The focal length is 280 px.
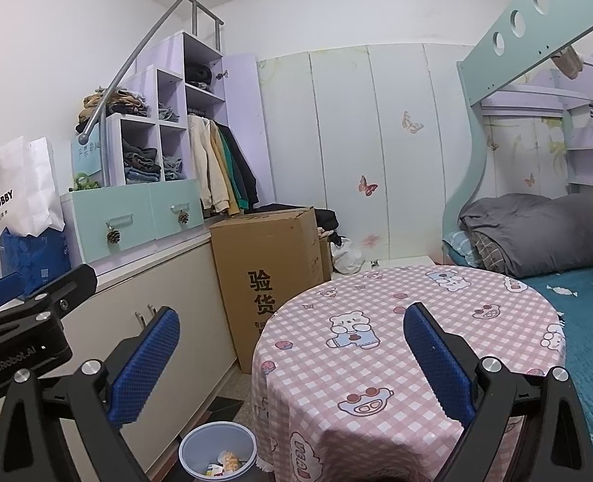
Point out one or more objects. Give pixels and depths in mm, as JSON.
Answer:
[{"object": "grey duvet", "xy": [534, 232], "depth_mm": 971}]

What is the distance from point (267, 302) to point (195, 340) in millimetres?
375

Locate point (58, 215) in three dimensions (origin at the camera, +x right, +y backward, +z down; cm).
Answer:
(-75.6, -66.3, -6.9)

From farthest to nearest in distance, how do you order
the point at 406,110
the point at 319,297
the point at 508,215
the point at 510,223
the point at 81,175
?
1. the point at 406,110
2. the point at 508,215
3. the point at 510,223
4. the point at 81,175
5. the point at 319,297

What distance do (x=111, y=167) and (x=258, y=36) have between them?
1515 mm

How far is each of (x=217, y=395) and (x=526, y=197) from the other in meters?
2.136

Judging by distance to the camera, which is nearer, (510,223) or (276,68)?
(510,223)

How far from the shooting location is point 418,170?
5.434 ft

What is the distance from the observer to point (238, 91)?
171.7 cm

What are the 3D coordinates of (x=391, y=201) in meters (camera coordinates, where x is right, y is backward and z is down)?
(0.611, -1.742, -0.252)

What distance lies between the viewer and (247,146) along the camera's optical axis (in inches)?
70.59

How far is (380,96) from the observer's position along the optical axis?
160.3 cm

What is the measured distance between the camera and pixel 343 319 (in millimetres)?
519

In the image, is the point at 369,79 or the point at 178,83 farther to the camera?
the point at 369,79

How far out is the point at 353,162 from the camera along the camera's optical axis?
1743 mm

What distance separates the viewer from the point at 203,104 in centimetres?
167.9

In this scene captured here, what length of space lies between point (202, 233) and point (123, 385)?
1.435m

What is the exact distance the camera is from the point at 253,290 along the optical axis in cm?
129.2
